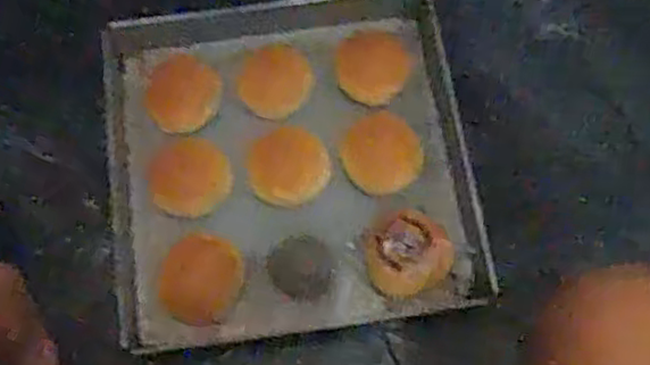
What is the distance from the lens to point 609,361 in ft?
2.662

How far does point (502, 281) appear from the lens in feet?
2.896

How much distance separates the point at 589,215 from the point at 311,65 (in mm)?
396

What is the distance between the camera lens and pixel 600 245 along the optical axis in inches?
33.38

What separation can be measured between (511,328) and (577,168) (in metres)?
0.200

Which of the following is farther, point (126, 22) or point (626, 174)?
point (126, 22)

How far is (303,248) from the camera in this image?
3.015 feet

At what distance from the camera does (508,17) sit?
94.0 cm

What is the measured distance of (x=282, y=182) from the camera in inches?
37.06

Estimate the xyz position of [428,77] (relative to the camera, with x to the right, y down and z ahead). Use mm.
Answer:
(136, -137, 970)

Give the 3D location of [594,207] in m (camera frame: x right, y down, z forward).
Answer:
(0.307, 0.028, 0.854)

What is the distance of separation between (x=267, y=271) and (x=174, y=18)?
0.353 metres

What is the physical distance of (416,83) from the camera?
0.972 metres

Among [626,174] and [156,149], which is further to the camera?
[156,149]

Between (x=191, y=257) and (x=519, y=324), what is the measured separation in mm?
397

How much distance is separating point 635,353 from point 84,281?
2.016 feet

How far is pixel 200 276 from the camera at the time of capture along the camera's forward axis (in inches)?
35.28

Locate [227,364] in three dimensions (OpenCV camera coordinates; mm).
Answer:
(-114, 214, 869)

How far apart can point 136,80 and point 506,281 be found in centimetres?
51.8

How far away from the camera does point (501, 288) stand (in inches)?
34.77

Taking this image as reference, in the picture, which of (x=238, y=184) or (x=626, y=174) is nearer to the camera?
(x=626, y=174)
